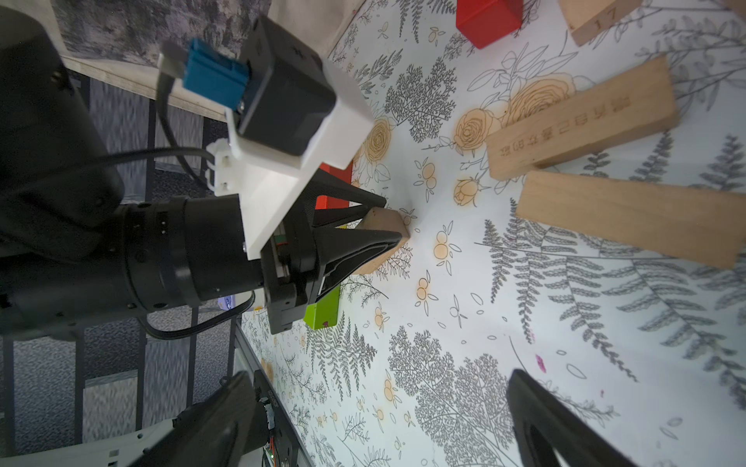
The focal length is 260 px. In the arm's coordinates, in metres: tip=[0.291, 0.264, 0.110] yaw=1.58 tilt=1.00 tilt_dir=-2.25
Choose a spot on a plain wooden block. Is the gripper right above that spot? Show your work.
Plain wooden block: pixel (685, 222)
Going straight down, the gripper lands at: (507, 337)
Offset right in the image ≈ 0.075 m
Offset up in the image ≈ 0.056 m
Image right, in the arm's axes = (cos(yaw), sin(yaw)) = (cos(1.58), sin(1.58)) = (-0.009, 1.000)
Image up, in the arm's axes = (-sin(yaw), cos(yaw)) = (-1.000, -0.009)
Move = offset right × image right + offset up × image up = 0.075 × (-0.009, 1.000) + 0.056 × (-1.000, -0.009) = (-0.057, 0.074) m
Goal = tip + move = (0.291, 0.264) + (-0.057, 0.074) = (0.234, 0.338) m
Distance to move = √((-0.057)² + 0.074²) = 0.093 m
Lined up (within 0.02 m)? 0.093 ≥ 0.02, so no
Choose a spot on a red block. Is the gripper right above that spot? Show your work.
Red block: pixel (488, 20)
Going straight down, the gripper lands at: (507, 337)
Offset right in the image ≈ 0.008 m (measured parallel to the ground, though from here the point appears left of the landing spot)
Offset up in the image ≈ 0.176 m
Image right, in the arm's axes = (cos(yaw), sin(yaw)) = (cos(1.58), sin(1.58)) = (-0.009, 1.000)
Image up, in the arm's axes = (-sin(yaw), cos(yaw)) = (-1.000, -0.009)
Move = offset right × image right + offset up × image up = 0.008 × (-0.009, 1.000) + 0.176 × (-1.000, -0.009) = (-0.176, 0.006) m
Goal = tip + move = (0.291, 0.264) + (-0.176, 0.006) = (0.115, 0.270) m
Distance to move = √((-0.176)² + 0.006²) = 0.176 m
Lined up (within 0.02 m)? 0.176 ≥ 0.02, so no
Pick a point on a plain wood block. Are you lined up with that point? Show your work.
Plain wood block: pixel (591, 16)
Going straight down, the gripper lands at: (507, 337)
Offset right in the image ≈ 0.053 m
Offset up in the image ≈ 0.148 m
Image right, in the arm's axes = (cos(yaw), sin(yaw)) = (cos(1.58), sin(1.58)) = (-0.009, 1.000)
Image up, in the arm's axes = (-sin(yaw), cos(yaw)) = (-1.000, -0.009)
Move = offset right × image right + offset up × image up = 0.053 × (-0.009, 1.000) + 0.148 × (-1.000, -0.009) = (-0.148, 0.052) m
Goal = tip + move = (0.291, 0.264) + (-0.148, 0.052) = (0.143, 0.316) m
Distance to move = √((-0.148)² + 0.052²) = 0.157 m
Lined up (within 0.02 m)? 0.157 ≥ 0.02, so no
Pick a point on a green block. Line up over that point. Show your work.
Green block: pixel (322, 312)
Going straight down, the gripper lands at: (507, 337)
Offset right in the image ≈ -0.195 m
Offset up in the image ≈ -0.010 m (measured parallel to the ground, though from here the point appears above the landing spot)
Image right, in the arm's axes = (cos(yaw), sin(yaw)) = (cos(1.58), sin(1.58)) = (-0.009, 1.000)
Image up, in the arm's axes = (-sin(yaw), cos(yaw)) = (-1.000, -0.009)
Move = offset right × image right + offset up × image up = -0.195 × (-0.009, 1.000) + (-0.010) × (-1.000, -0.009) = (0.012, -0.195) m
Goal = tip + move = (0.291, 0.264) + (0.012, -0.195) = (0.303, 0.069) m
Distance to move = √(0.012² + (-0.195)²) = 0.195 m
Lined up before moving (within 0.02 m)? 0.195 ≥ 0.02, so no
